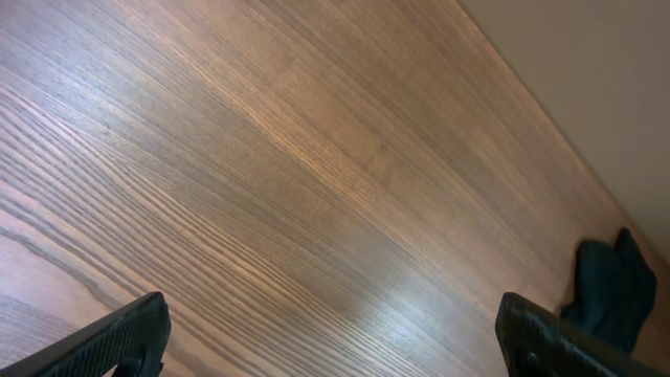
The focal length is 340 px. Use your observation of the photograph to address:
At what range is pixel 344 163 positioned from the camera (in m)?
0.45

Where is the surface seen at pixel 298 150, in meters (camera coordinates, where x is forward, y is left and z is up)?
(0.425, 0.046, 0.049)

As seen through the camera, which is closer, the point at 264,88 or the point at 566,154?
the point at 264,88

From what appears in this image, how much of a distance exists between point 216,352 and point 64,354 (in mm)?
362

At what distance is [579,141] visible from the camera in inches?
25.43

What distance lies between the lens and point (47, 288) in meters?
0.32

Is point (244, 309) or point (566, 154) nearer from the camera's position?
point (244, 309)

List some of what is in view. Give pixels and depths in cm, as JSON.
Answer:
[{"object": "dark cloth", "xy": [613, 283], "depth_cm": 68.6}, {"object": "pale wall", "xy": [586, 63], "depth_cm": 50.9}]

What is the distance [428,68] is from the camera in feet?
1.69

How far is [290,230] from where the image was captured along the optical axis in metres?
0.42

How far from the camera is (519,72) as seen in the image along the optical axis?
1.948 ft

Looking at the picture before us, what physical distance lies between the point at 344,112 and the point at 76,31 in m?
0.30

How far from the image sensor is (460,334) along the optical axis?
52.9 cm

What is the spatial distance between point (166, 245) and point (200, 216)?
0.04 meters

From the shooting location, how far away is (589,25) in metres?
0.46

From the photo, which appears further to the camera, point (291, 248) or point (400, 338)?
point (400, 338)

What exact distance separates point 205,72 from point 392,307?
38.5cm

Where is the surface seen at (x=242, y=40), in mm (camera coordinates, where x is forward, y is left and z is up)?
(399, 110, 176)
